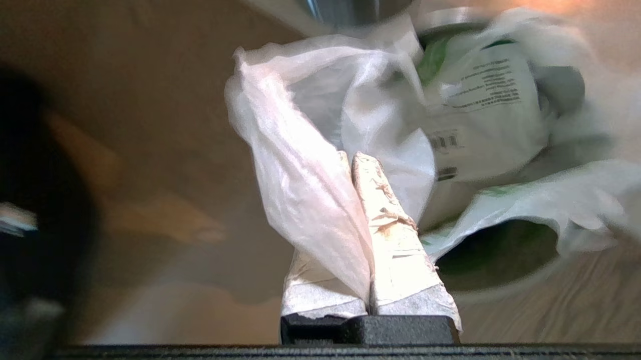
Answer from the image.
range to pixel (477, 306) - 58 centimeters
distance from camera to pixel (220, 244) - 63 centimeters
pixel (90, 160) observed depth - 65 centimeters
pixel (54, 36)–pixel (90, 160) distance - 25 centimeters
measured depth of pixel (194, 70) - 59 centimeters
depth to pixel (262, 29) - 56 centimeters
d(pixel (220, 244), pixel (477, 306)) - 49 centimeters
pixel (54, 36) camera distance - 62 centimeters
